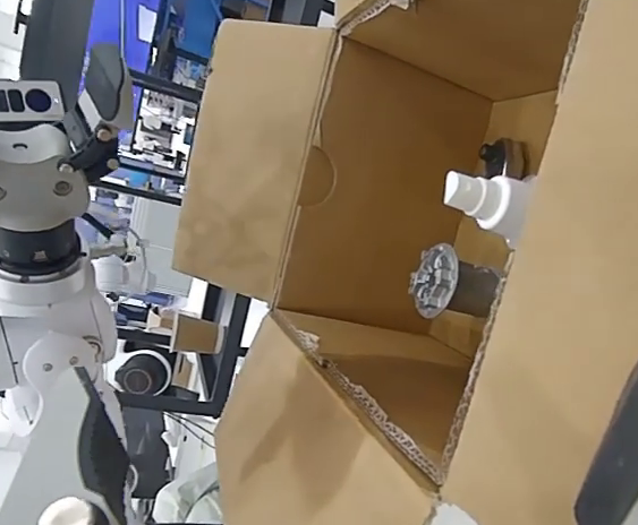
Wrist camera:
Between the bottle at (494, 200) and point (542, 101), the one closer to the camera is the bottle at (494, 200).
Weighing point (534, 247) against point (87, 17) for camera distance, the nearer is point (534, 247).
Between point (303, 195) and point (57, 50), the nearer to the camera turns out to be point (303, 195).
